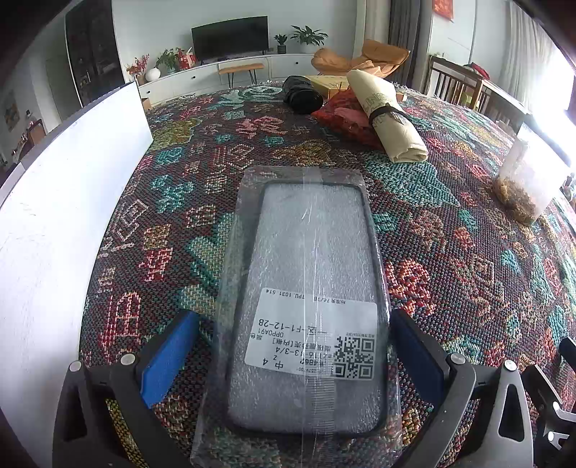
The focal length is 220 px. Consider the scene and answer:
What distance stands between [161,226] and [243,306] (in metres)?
0.10

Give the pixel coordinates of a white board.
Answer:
(61,202)

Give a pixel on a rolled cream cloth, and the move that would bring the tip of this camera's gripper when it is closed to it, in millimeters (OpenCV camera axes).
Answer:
(389, 119), offset (92, -154, 36)

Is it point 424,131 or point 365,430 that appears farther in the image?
point 424,131

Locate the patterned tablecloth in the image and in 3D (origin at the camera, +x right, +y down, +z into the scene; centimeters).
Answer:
[450, 252], at (12.0, 0.4, 13.6)

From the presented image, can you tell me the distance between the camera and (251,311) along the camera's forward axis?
0.10 m

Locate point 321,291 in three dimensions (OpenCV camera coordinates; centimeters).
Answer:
(1.5, 2.2, 10.9)

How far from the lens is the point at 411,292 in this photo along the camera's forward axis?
0.12 meters

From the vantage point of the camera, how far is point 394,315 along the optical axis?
0.10 meters

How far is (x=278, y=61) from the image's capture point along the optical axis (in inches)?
73.45

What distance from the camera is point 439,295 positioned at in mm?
118

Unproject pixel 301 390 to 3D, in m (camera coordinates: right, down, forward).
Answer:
(0.004, 0.056, 0.074)

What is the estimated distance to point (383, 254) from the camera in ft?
0.44

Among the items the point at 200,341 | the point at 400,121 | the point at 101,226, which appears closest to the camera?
the point at 200,341

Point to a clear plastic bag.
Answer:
(310, 274)

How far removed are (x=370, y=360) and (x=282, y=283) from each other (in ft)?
0.19

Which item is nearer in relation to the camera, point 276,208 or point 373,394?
point 373,394

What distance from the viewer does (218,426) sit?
7.1 centimetres

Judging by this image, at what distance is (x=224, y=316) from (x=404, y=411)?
10.7 cm

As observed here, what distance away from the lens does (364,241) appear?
12.8 cm

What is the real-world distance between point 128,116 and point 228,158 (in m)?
0.15
